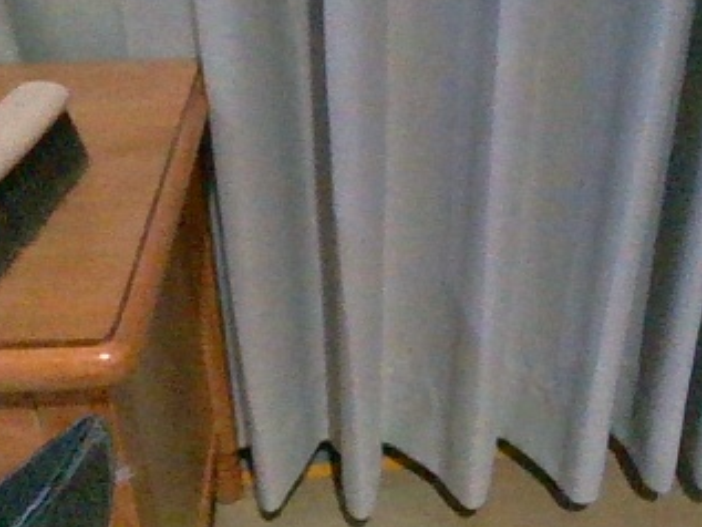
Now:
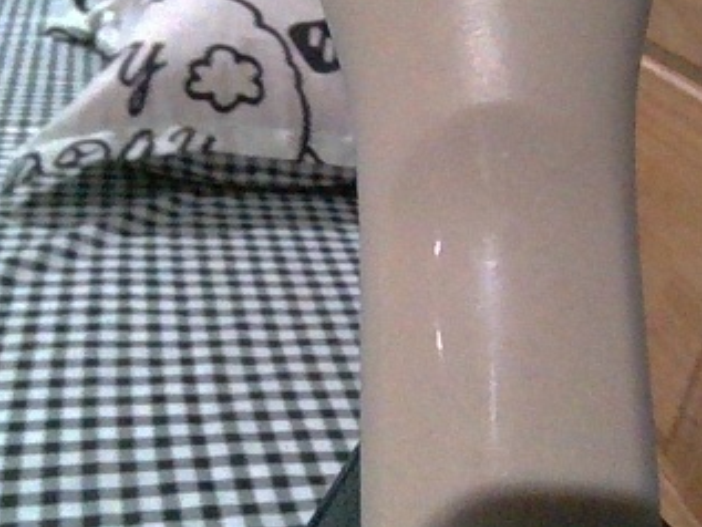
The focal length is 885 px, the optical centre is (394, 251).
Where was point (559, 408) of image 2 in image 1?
moved
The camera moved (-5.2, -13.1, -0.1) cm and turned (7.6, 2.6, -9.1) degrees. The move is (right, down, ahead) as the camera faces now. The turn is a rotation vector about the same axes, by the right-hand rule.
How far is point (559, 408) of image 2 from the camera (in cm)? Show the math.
Match in image 1: it moved, so can't triangulate
Estimated depth ≈ 6.7 cm
